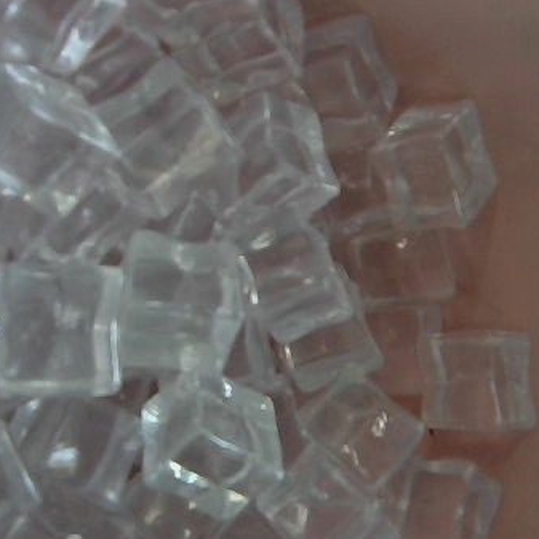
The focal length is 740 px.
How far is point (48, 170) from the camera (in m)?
0.14
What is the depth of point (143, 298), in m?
0.15
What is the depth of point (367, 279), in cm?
19.4
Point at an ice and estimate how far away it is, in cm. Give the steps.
Position in the image: (477, 389)
Edge pixels: (425, 383), (529, 380)
Size in the image = √((529 − 425)² + (383 − 380)²) = 104 px
Real size ≈ 2.6 cm
Distance from the camera = focal length × real size ÷ size in the image = 740 × 2.6 ÷ 104 = 18.5 cm
